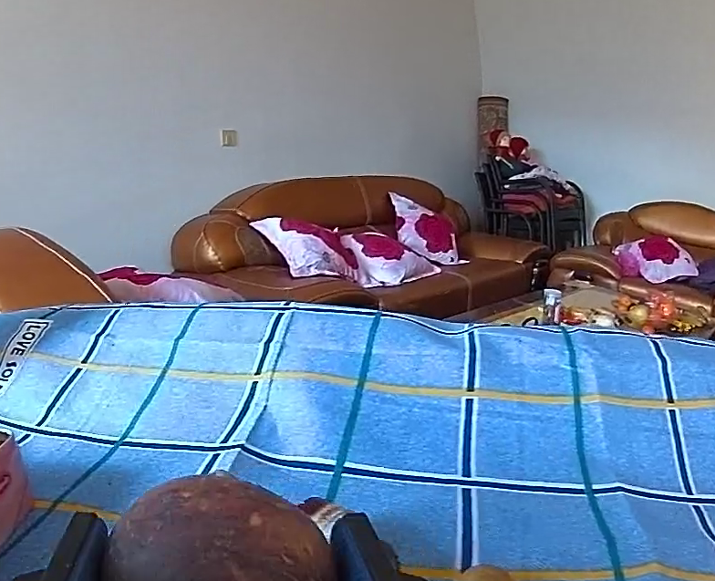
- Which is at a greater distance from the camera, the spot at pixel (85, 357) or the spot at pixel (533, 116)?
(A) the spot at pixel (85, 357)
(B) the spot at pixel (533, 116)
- (B)
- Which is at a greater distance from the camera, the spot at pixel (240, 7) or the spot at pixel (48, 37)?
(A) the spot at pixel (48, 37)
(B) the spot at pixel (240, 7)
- (B)
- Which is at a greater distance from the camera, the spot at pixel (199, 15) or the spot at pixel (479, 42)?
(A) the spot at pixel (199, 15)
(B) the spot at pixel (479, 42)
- (B)
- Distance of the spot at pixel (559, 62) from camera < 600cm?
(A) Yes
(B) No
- (A)
